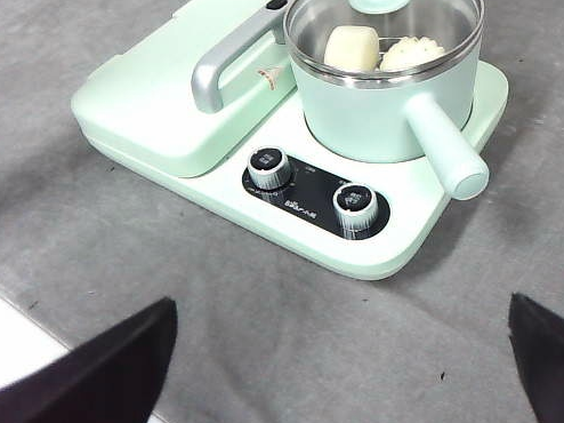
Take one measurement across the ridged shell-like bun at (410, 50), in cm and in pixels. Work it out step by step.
Real span: about 4.8 cm
Opposite edges: (380, 61), (437, 42)
Span in pixels = sqrt((437 - 380)^2 + (61 - 42)^2) = 60 px
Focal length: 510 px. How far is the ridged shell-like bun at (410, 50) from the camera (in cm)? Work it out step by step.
Depth = focal length * real span / span in pixels = 510 * 4.8 / 60 = 40.8 cm
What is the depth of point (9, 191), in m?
0.533
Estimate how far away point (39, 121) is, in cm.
60.2
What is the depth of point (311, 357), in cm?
38.3
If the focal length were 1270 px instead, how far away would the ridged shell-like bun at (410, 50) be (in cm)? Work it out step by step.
Depth = focal length * real span / span in pixels = 1270 * 4.8 / 60 = 101.6 cm
